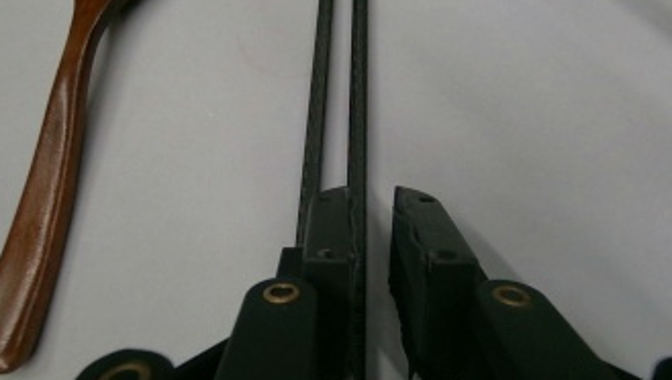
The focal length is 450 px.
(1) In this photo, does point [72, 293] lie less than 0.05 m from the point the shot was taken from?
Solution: No
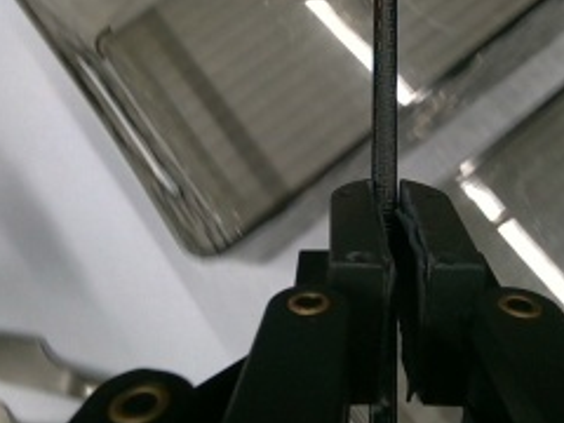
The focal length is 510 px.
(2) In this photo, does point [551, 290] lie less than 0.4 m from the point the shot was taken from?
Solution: Yes
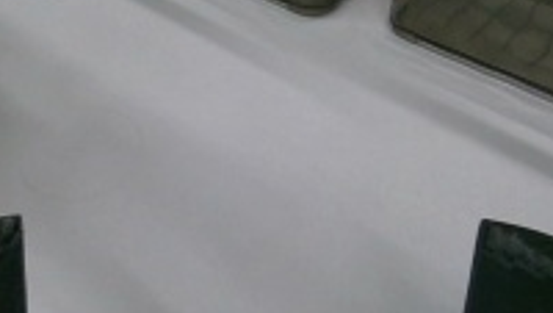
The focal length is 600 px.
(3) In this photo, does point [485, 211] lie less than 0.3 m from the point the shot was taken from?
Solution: Yes
